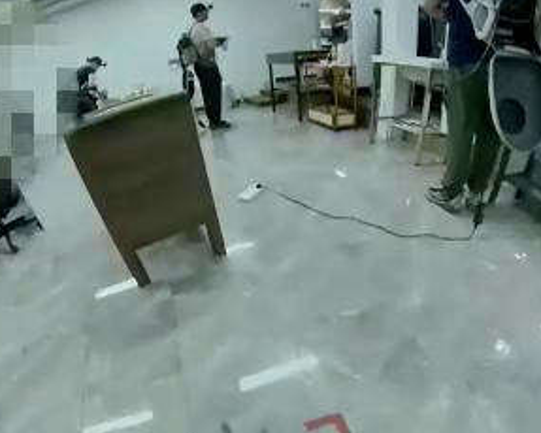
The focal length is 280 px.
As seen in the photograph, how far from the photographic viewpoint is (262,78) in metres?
5.52

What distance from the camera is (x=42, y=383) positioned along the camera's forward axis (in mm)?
821

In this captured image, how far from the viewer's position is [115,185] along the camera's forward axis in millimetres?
1041

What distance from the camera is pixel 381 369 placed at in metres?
0.78

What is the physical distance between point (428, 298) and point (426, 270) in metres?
0.18

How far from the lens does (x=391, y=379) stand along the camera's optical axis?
0.75m

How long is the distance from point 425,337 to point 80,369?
1.33 m

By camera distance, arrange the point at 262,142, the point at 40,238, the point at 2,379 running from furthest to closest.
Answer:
the point at 262,142 > the point at 40,238 > the point at 2,379

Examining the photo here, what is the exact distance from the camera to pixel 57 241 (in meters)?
1.85

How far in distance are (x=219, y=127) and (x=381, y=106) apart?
81.15 inches

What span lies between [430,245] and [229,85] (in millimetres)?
4794

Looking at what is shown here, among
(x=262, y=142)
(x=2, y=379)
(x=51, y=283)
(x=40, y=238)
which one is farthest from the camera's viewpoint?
(x=262, y=142)

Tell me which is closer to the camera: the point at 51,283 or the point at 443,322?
the point at 443,322

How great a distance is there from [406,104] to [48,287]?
10.753ft

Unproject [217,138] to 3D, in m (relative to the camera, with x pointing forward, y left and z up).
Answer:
(3.482, 0.612, 0.944)

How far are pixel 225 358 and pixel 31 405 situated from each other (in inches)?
32.82

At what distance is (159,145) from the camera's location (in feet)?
3.50

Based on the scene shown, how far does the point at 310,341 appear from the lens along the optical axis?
90.7 centimetres

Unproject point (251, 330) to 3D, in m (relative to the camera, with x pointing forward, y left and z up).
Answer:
(0.976, 0.068, -0.410)

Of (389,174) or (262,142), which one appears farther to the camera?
(262,142)

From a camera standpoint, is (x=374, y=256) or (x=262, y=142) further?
(x=262, y=142)

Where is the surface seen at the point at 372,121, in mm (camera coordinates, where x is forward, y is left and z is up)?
(2803, -968, 951)

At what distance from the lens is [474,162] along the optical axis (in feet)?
5.19
